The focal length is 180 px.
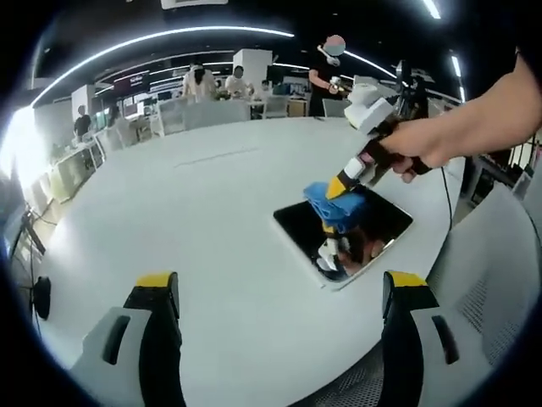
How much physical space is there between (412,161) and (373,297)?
0.197m

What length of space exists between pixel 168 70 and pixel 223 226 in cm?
525.9

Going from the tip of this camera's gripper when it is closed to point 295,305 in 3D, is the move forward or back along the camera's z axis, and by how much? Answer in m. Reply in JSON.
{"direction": "forward", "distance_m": 0.059}

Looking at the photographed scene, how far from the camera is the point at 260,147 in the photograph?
665 millimetres

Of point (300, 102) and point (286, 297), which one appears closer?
point (286, 297)

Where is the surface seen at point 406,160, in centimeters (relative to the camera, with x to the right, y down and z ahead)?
(18.7, -6.2, 20.8)

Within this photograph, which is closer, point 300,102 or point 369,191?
point 369,191

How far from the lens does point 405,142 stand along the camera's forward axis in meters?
0.187

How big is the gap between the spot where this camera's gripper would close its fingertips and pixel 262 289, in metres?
0.096

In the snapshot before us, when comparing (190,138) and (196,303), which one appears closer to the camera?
(196,303)

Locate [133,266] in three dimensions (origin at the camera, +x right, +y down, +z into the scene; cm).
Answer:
(-23.7, 10.4, 20.9)

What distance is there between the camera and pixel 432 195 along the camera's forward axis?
1.249 ft

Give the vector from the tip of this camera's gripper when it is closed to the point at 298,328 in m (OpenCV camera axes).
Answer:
(0.025, 0.085, 0.034)

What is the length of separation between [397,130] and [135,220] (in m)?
0.517

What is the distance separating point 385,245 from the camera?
0.802 ft

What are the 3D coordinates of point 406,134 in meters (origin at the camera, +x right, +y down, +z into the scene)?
(0.172, -0.092, 0.183)

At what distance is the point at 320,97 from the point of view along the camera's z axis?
57.86 inches

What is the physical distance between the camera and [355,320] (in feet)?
0.521

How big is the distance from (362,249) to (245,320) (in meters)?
0.190

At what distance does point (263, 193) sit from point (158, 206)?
0.248m

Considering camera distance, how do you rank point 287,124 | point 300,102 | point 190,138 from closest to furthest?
point 190,138 → point 287,124 → point 300,102

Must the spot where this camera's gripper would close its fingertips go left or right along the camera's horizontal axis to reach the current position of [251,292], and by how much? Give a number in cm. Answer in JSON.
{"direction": "left", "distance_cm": 2.9}

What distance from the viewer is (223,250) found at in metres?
0.254

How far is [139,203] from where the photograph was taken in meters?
0.361

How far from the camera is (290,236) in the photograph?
0.273 m

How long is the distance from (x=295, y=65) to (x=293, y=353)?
511.2 cm

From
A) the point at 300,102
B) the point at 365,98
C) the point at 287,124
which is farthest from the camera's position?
the point at 300,102
